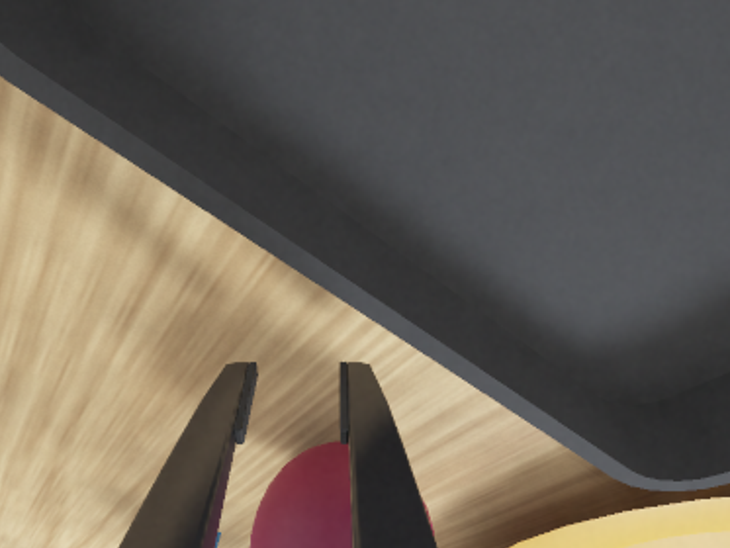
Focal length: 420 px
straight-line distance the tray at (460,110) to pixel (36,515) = 11 inches
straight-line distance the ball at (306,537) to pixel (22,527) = 9 inches
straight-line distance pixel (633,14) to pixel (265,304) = 4 inches
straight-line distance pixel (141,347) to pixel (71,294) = 1 inch
